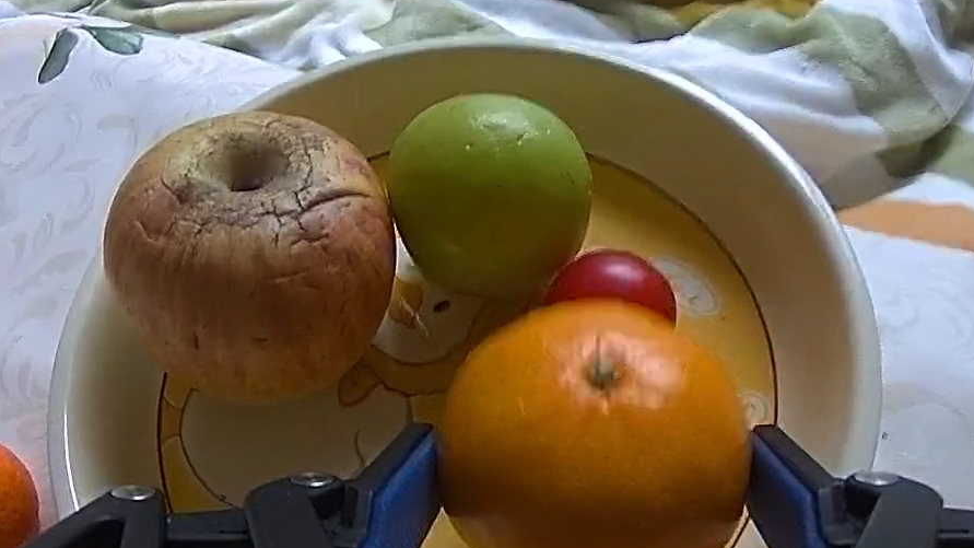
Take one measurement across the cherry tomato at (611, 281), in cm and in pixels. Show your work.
Physical span ≈ 2.7 cm
Endpoints: (555, 274), (672, 289)
Span in pixels = √((672 - 555)² + (289 - 274)²) = 118 px
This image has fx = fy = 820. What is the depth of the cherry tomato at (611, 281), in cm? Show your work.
Depth = focal length × physical span / span in pixels = 820 × 2.7 / 118 = 18.8 cm
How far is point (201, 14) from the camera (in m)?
0.604
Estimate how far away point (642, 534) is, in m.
0.112
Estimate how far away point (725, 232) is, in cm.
21.5
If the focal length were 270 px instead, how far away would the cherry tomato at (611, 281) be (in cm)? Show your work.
Depth = focal length × physical span / span in pixels = 270 × 2.7 / 118 = 6.2 cm
